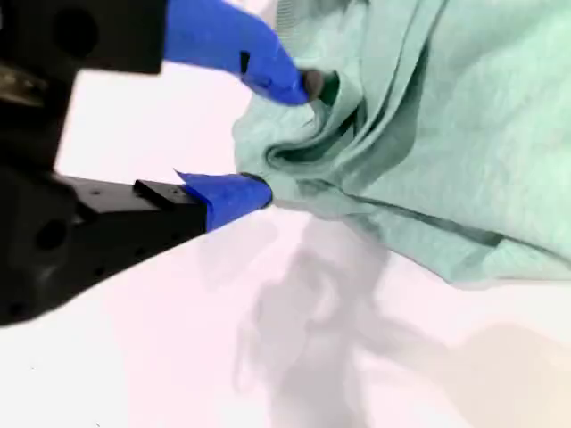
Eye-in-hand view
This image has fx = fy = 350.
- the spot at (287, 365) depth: 154 millimeters
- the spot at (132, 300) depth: 215 millimeters
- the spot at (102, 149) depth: 217 millimeters
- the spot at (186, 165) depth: 177 millimeters
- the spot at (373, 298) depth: 129 millimeters
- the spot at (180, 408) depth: 200 millimeters
